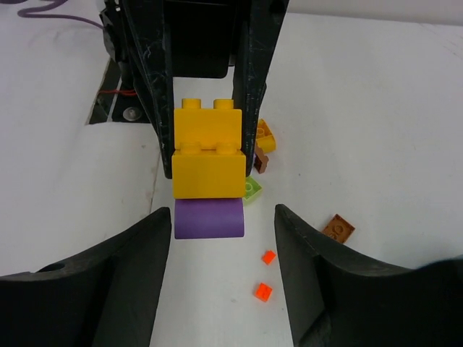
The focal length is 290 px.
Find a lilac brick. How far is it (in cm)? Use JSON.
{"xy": [208, 218], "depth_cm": 13.0}
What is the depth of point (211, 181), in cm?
12.6
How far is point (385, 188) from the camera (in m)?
0.435
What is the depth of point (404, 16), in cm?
69.9
